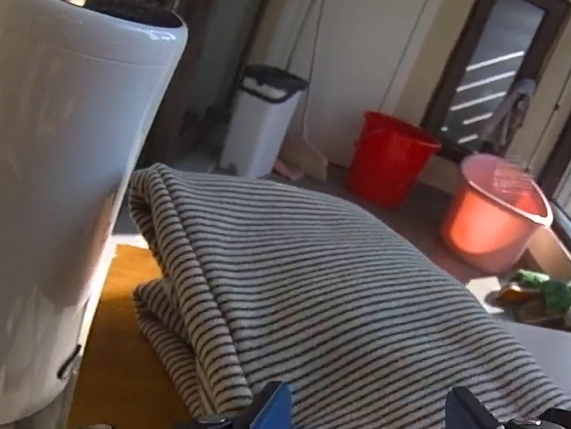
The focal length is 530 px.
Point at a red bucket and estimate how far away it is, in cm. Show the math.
Location: (393, 153)
Edge pixels: (355, 148), (418, 175)
Apparent size = sqrt((418 - 355)**2 + (175 - 148)**2) = 69 px
True size ~ 29.0 cm
Depth = focal length * true size / apparent size = 530 * 29.0 / 69 = 222.8 cm
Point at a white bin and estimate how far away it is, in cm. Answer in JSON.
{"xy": [268, 93], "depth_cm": 179.4}
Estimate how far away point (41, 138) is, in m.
0.196
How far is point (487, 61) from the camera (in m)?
2.321
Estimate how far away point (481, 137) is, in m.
2.474
